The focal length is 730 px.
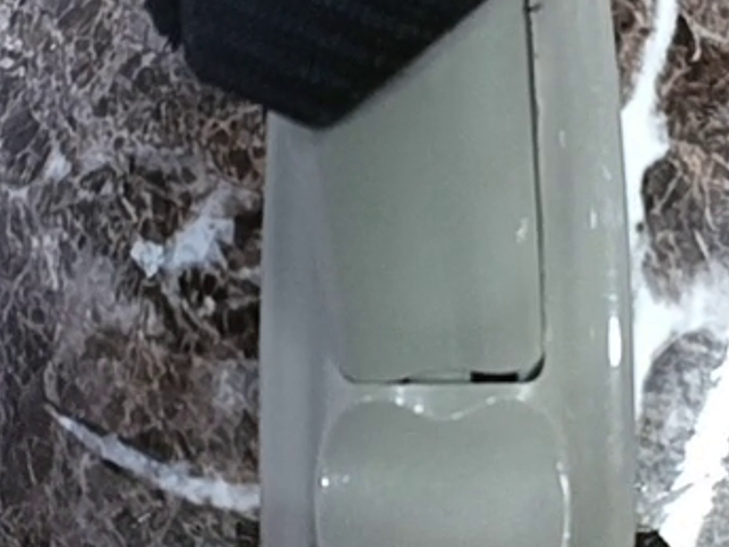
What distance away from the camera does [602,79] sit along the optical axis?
9.2 cm

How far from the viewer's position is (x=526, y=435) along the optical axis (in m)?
0.082

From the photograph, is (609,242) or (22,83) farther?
(22,83)

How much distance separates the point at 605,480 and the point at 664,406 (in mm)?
25

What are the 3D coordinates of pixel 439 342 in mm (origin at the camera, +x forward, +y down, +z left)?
(84, 8, -9)

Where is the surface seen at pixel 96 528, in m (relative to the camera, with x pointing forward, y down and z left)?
(0.109, 0.042, 0.044)

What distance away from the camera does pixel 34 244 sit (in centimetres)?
11.7

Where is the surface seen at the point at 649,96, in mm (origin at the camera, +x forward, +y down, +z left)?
(107, -28, -45)

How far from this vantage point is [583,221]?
0.087m

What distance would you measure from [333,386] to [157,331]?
38mm

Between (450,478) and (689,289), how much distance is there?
49mm

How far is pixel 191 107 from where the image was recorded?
0.117 meters

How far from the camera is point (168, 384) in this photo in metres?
0.111

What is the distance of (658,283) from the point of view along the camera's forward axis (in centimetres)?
10.3

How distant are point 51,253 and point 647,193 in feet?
0.321

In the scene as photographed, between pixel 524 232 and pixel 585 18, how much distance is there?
1.32 inches

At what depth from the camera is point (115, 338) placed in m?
0.113

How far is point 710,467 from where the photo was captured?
0.322 ft

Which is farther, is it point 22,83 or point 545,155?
point 22,83
